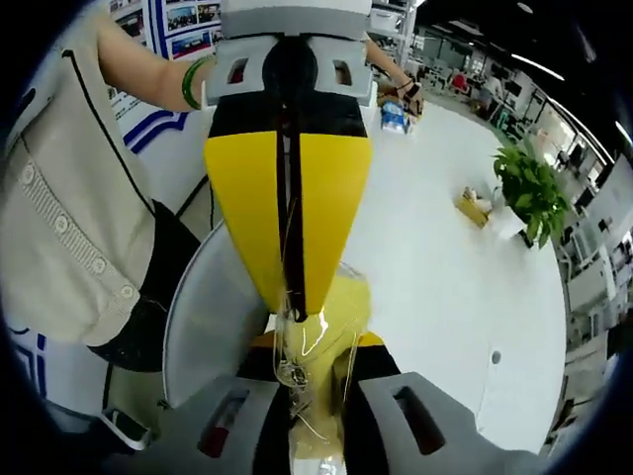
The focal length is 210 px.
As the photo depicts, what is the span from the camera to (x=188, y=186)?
4.686ft

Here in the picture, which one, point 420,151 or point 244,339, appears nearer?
point 244,339

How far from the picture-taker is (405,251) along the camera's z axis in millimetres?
506

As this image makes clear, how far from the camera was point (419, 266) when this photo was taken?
483 mm

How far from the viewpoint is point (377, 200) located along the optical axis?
0.599 m

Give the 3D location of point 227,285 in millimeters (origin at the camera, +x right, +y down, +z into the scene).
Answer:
(-169, 97, 356)

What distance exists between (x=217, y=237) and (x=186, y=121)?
1.401 m

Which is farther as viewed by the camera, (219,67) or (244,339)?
(244,339)

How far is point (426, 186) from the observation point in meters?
0.651

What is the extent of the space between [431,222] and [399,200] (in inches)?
4.81

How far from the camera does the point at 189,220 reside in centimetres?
140.3

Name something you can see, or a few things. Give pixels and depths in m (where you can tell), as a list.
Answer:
- small box (475,206): 0.539 m
- potted plant (529,188)

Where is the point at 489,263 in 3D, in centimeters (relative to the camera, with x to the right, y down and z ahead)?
(53.5, 9.4, 48.8)

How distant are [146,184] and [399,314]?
4.949ft

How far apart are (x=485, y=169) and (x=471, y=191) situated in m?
0.457

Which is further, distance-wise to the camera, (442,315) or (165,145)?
(165,145)

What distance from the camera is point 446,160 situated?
0.766 m

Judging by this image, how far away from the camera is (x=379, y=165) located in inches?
27.31
